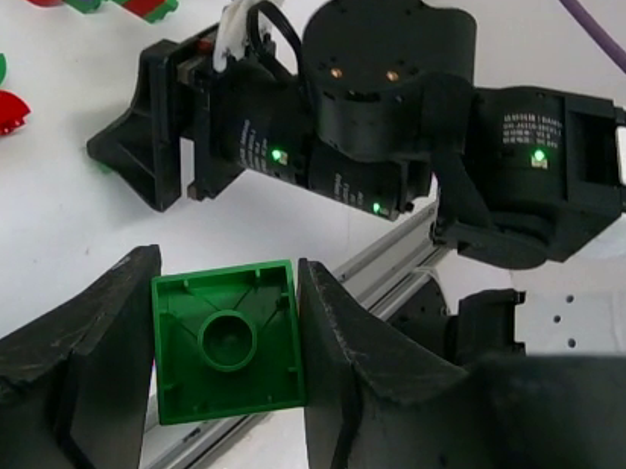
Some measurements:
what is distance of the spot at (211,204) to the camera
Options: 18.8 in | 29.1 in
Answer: 18.8 in
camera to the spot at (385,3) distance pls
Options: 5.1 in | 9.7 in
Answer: 9.7 in
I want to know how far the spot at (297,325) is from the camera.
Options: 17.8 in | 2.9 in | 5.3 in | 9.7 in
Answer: 5.3 in
